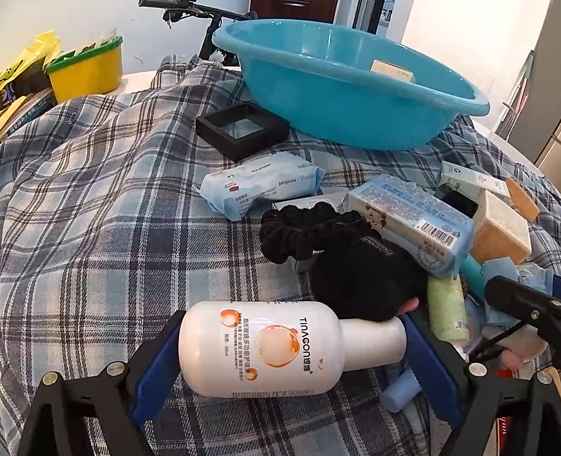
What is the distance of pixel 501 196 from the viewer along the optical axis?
0.192m

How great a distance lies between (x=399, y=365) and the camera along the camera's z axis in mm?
126

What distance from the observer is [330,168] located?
0.223m

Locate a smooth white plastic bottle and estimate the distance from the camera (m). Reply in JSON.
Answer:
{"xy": [266, 346], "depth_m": 0.083}

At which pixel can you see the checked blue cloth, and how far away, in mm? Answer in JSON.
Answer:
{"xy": [79, 228], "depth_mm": 150}

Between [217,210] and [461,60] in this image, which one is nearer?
[217,210]

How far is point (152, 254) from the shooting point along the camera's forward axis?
0.141 metres

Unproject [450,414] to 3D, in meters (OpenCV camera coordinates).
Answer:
(0.050, 0.056, 0.053)

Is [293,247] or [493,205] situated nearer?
[293,247]

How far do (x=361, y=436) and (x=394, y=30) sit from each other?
5.879 feet

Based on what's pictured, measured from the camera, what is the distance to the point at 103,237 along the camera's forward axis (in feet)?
0.438

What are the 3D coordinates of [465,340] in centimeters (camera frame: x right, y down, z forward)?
(9.4, 5.7, 10.3)

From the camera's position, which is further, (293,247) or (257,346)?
(293,247)

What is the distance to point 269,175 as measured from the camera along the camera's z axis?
0.576ft

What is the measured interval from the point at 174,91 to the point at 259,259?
222mm

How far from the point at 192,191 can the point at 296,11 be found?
410.3 centimetres

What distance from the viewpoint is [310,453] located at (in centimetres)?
9.6

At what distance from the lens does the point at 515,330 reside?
0.318ft

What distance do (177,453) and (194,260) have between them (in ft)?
0.358
